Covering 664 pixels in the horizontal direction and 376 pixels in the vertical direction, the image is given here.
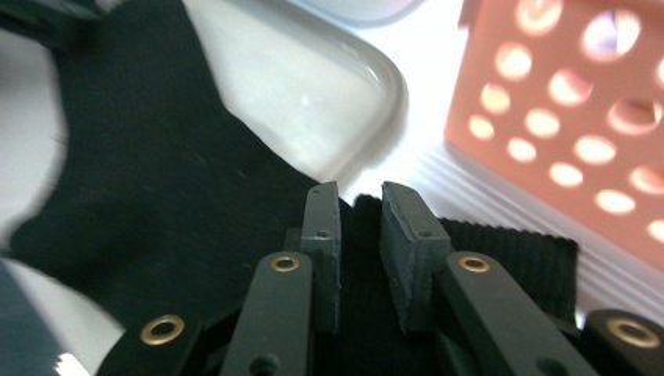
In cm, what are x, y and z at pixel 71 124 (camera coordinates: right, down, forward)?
(-11.9, -3.0, 15.5)

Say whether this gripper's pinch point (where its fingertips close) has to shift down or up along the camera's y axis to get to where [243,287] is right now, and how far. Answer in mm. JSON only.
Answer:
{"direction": "down", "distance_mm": 19}

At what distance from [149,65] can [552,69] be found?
0.166 meters

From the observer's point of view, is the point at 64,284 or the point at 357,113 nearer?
the point at 64,284

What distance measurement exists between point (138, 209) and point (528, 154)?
128mm

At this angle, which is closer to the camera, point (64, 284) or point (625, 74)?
point (625, 74)

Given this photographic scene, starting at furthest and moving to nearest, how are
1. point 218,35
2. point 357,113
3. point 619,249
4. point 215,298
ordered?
point 218,35 → point 357,113 → point 619,249 → point 215,298

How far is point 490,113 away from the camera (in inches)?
4.30

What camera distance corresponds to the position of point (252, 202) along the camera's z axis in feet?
0.360

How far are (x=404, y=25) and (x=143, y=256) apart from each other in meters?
0.157

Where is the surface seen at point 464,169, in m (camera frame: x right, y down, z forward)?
(0.053, -0.008, 0.135)

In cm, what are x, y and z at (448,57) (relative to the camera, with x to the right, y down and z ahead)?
(5.6, -6.3, 16.1)

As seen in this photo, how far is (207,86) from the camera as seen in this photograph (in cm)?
15.7

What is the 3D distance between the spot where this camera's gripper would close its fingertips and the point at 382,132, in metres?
0.047

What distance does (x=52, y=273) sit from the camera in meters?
0.117

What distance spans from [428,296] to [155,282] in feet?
0.246

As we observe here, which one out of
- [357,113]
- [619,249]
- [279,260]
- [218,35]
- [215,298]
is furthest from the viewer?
[218,35]

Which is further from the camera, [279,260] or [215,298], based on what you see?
[215,298]

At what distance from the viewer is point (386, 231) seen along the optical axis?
9.2 centimetres

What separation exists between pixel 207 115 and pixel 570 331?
0.450 feet

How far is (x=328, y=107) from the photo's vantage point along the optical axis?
153mm

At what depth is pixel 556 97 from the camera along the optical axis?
89mm

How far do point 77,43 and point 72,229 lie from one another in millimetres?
116

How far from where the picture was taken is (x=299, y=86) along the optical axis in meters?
0.160

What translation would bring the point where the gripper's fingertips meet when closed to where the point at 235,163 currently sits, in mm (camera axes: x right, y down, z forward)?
(-43, -17, 9)

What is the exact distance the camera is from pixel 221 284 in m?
0.095

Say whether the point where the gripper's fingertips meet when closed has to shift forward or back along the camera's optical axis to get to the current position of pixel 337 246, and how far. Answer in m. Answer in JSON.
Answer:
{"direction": "back", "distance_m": 0.037}
